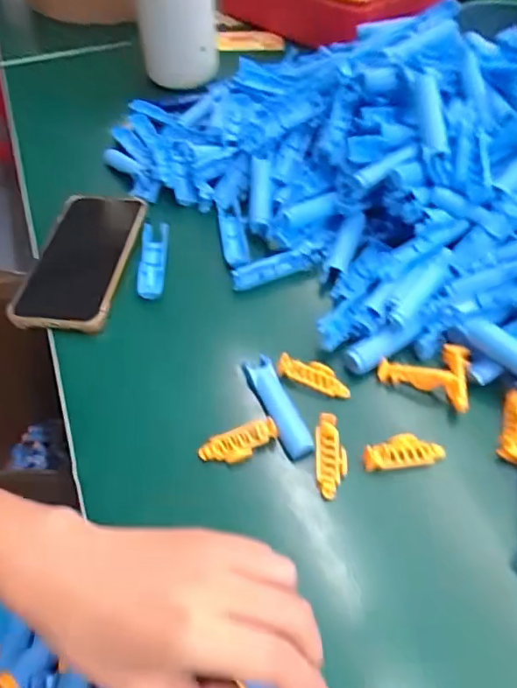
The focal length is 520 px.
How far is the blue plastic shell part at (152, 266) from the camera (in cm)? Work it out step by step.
Endpoints: (160, 223), (151, 300)
Physical size ~ 6.3 cm
Size in the image = sqrt((160 - 151)**2 + (300 - 223)**2) = 78 px
Distance from the camera = focal length * physical size / size in the image = 520 * 6.3 / 78 = 42.0 cm
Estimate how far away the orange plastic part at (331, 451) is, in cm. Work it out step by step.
Endpoints: (330, 413), (331, 500)
Physical size ~ 5.3 cm
Size in the image = sqrt((331 - 330)**2 + (500 - 413)**2) = 87 px
Distance from the camera = focal length * physical size / size in the image = 520 * 5.3 / 87 = 31.7 cm
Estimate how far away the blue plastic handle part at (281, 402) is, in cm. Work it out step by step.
Endpoints: (251, 361), (304, 458)
Physical size ~ 7.3 cm
Size in the image = sqrt((304 - 251)**2 + (458 - 361)**2) = 111 px
Distance from the camera = focal length * physical size / size in the image = 520 * 7.3 / 111 = 34.2 cm
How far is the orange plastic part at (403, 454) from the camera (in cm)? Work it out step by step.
Endpoints: (362, 458), (444, 449)
Physical size ~ 5.0 cm
Size in the image = sqrt((444 - 362)**2 + (458 - 449)**2) = 82 px
Distance from the camera = focal length * physical size / size in the image = 520 * 5.0 / 82 = 31.7 cm
